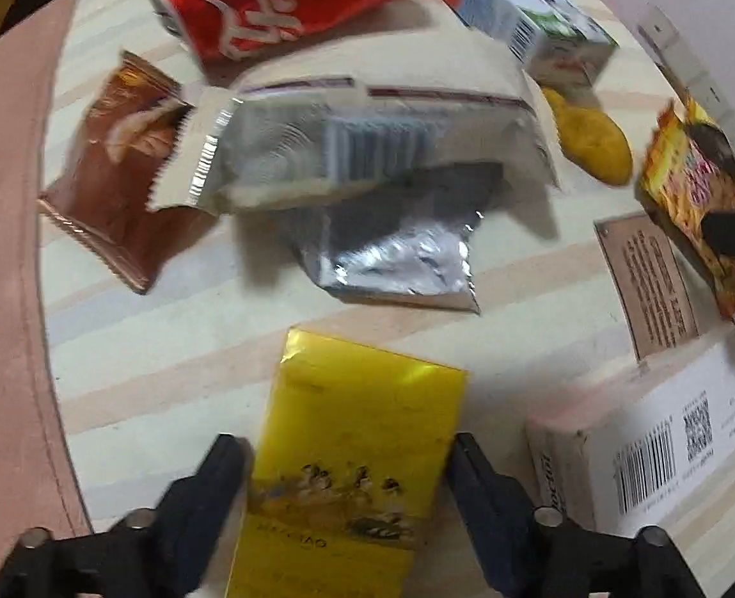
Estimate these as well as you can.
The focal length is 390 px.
Q1. Where in the image do you see a white barcode box, and how far from the camera (in millimeters)? Answer in JSON.
A1. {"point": [655, 447], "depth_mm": 87}

Q2. Any striped table in view? Answer in JSON.
A2. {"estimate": true}

Q3. i need the depth for the brown wrapper at (118, 171)
I need it in millimeters. Answer in JSON.
A3. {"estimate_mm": 98}

Q4. Locate the flat yellow box with one point. Answer in JSON.
A4. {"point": [341, 478]}

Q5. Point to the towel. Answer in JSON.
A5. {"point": null}

